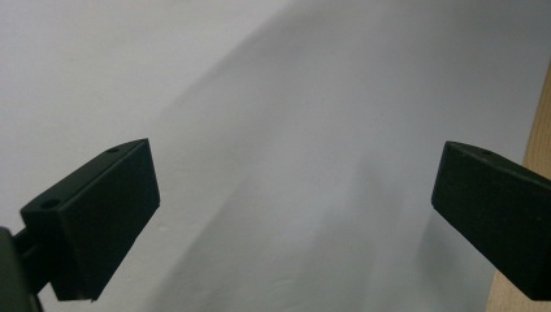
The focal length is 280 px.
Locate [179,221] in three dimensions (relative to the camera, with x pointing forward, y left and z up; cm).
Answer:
(12.5, 4.3, -2.9)

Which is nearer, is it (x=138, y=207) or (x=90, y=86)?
(x=138, y=207)

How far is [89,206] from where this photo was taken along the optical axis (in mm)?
64

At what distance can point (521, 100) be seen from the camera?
0.157 metres

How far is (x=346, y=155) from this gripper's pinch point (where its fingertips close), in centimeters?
4.5

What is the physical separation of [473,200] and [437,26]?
0.175m

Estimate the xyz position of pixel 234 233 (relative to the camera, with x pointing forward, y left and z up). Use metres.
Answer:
(0.122, 0.018, -0.033)

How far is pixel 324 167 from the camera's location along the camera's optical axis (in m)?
0.138

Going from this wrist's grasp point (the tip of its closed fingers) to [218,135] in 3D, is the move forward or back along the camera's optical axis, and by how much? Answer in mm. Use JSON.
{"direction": "forward", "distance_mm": 43}

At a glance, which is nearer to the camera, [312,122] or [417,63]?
[312,122]

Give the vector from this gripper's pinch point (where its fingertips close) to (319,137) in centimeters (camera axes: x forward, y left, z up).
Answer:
(4.0, -1.8, 0.5)

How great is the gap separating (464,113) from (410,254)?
0.290ft

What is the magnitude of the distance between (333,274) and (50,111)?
0.181 m

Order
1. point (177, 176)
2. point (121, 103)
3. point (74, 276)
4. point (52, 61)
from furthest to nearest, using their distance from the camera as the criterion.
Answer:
point (52, 61), point (121, 103), point (177, 176), point (74, 276)

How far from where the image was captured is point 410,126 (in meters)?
0.149

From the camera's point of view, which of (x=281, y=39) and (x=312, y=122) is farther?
(x=281, y=39)

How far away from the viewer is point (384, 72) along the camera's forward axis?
17.2 centimetres

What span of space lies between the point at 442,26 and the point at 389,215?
0.152m

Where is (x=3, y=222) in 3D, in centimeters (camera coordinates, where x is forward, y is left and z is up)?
(12.8, 12.5, -3.1)

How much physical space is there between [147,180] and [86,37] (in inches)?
7.16

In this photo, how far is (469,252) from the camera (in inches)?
4.48

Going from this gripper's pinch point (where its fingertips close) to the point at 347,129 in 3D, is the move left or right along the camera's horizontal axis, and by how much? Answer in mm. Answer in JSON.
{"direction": "right", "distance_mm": 33}

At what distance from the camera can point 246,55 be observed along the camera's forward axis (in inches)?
7.31

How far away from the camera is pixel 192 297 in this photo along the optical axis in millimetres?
109

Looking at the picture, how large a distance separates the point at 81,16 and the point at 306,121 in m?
0.204

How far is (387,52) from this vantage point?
0.182 meters

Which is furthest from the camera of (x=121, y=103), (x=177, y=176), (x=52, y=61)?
(x=52, y=61)
